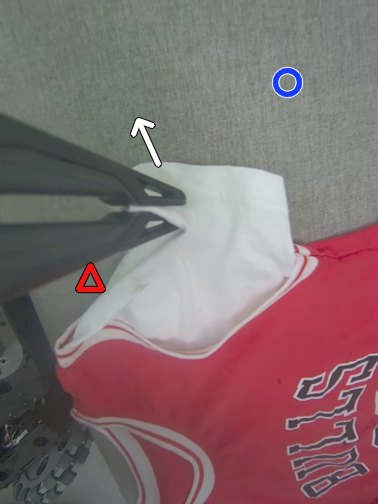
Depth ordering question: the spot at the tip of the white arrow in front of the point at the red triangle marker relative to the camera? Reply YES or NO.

YES.

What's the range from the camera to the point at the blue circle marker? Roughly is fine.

Approximately 12 cm.

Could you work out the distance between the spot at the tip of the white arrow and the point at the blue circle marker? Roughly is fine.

Approximately 8 cm.

